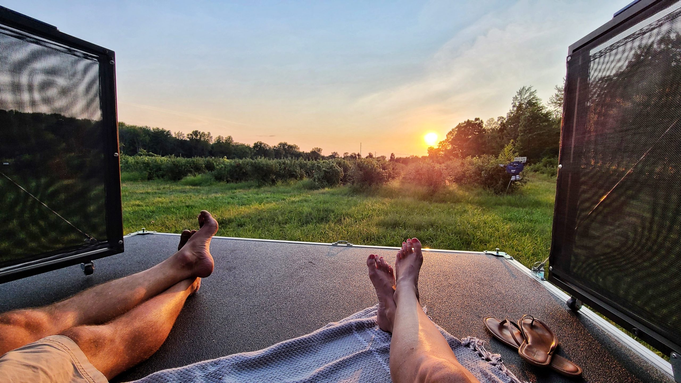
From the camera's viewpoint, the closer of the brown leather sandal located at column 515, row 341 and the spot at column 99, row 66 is the brown leather sandal located at column 515, row 341.
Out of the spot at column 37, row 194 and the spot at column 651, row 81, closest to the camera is the spot at column 651, row 81.
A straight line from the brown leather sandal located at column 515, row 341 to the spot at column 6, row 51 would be 1226mm long.
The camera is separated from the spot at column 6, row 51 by 644mm.
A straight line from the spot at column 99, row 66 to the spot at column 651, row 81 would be 1209mm long.
